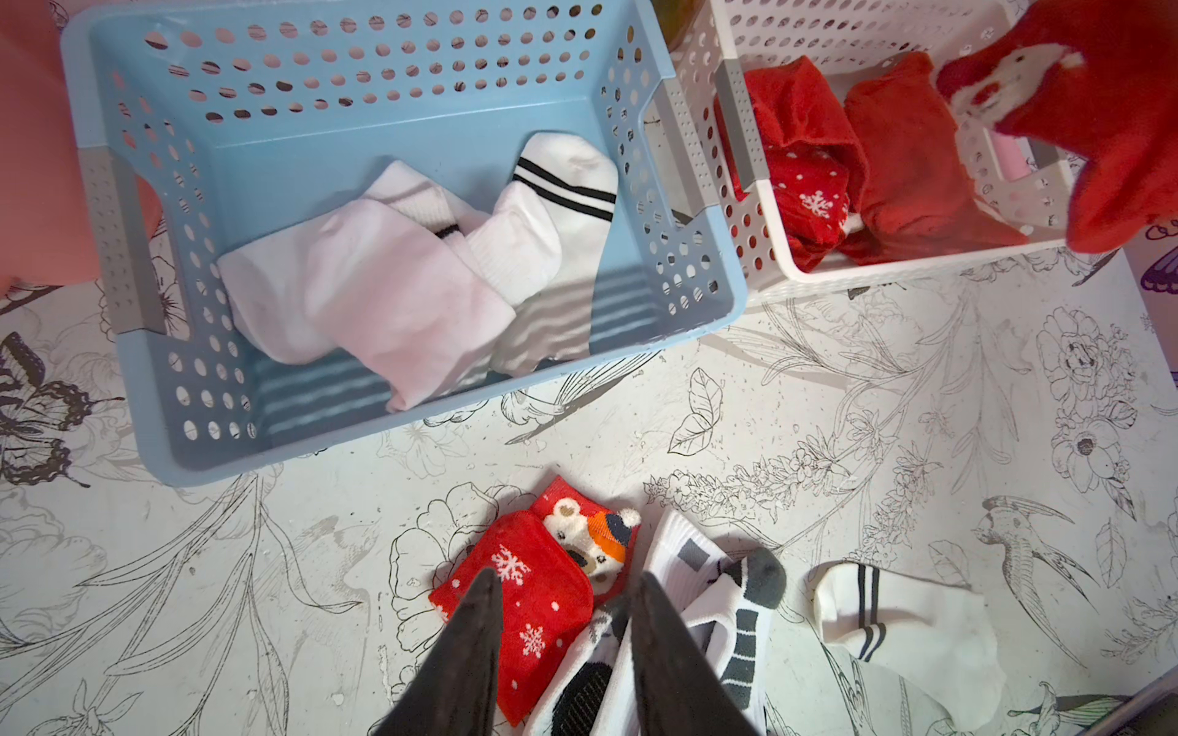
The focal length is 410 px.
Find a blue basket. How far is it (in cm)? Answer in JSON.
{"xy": [259, 105], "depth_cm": 24.9}
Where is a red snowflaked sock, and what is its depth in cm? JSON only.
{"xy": [922, 216], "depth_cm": 33.1}
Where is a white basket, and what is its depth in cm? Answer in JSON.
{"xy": [853, 37], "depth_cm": 35.2}
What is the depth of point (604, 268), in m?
0.309
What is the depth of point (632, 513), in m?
0.276
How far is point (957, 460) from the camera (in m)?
0.363
